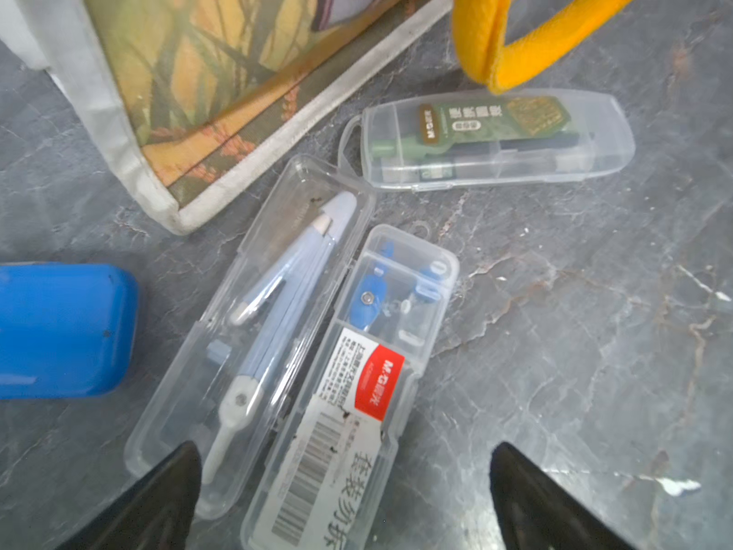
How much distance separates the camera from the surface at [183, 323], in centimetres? 13.4 centimetres
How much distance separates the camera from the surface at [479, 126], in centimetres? 15.0 centimetres
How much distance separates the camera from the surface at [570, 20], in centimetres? 14.0 centimetres
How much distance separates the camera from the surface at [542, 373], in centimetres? 14.0 centimetres
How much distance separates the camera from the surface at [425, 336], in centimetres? 12.4 centimetres
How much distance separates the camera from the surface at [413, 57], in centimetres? 18.2 centimetres
